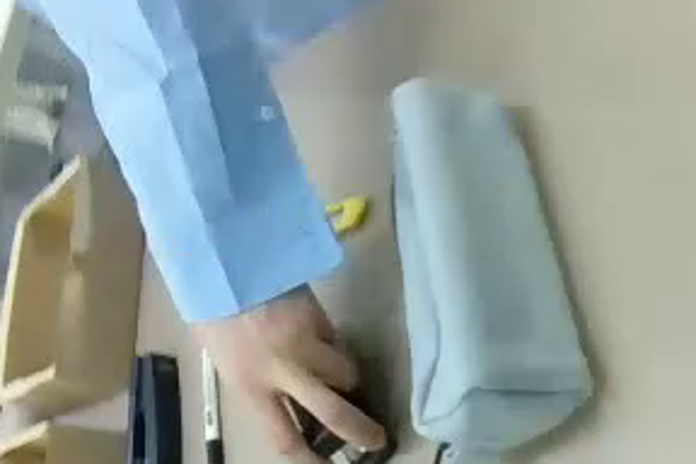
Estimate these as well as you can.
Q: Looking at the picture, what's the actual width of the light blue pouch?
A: 83 millimetres
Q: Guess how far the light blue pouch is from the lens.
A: 401 millimetres
